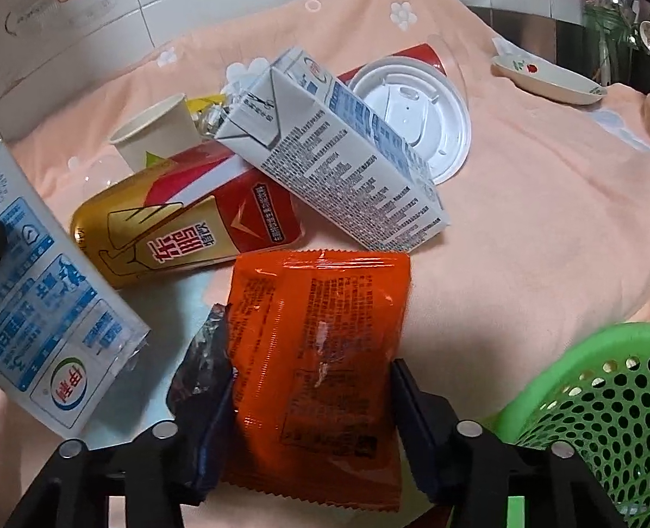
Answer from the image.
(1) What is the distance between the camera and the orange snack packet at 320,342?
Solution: 0.114 m.
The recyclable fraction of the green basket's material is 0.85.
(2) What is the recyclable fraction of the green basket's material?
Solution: It is 0.85.
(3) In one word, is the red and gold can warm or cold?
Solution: The photo cannot show this, so I cannot tell.
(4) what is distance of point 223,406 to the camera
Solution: 0.085 m.
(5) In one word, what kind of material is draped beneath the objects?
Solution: Cloth
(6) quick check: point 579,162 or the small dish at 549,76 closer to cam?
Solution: Point 579,162.
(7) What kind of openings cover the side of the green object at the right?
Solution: Many small, rounded holes
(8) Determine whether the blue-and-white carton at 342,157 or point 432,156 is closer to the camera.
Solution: The blue-and-white carton at 342,157.
